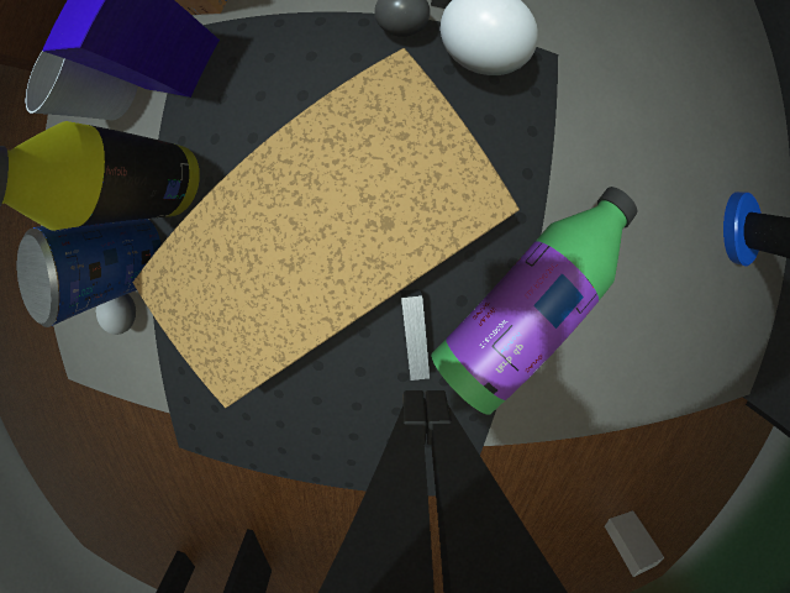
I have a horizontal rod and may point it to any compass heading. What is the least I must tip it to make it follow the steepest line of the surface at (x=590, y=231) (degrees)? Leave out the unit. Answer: 47
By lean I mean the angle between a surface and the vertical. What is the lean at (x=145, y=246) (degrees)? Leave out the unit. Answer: 0
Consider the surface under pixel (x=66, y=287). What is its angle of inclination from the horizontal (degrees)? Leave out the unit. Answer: 90
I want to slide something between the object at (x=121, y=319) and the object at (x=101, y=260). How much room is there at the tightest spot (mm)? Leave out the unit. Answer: 5
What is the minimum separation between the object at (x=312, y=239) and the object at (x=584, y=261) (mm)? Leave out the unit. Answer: 30
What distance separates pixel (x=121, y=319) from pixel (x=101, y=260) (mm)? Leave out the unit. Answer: 86
